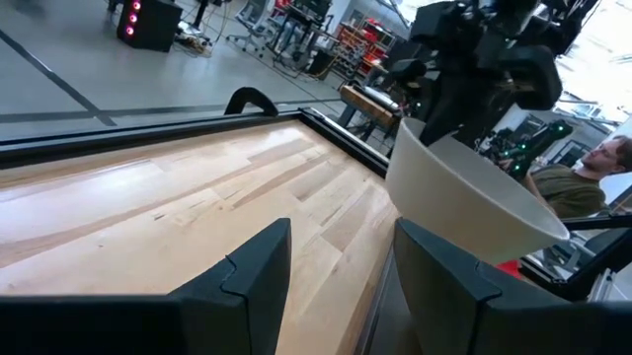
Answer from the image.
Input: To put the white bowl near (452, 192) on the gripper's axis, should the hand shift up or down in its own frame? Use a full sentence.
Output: In the gripper's own frame, the vertical direction toward the white bowl near (452, 192) is down.
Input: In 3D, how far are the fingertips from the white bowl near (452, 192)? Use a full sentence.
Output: From the end effector fingertips to the white bowl near (452, 192) it is 0.155 meters.
